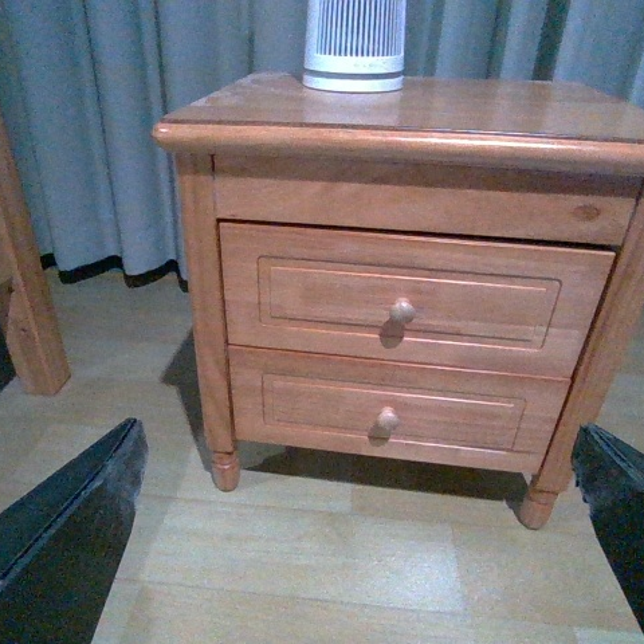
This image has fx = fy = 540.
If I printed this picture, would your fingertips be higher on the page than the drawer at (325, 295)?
no

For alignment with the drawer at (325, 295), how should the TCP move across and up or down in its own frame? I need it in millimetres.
7 millimetres right / 155 millimetres down

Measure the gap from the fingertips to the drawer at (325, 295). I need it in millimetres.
406 millimetres

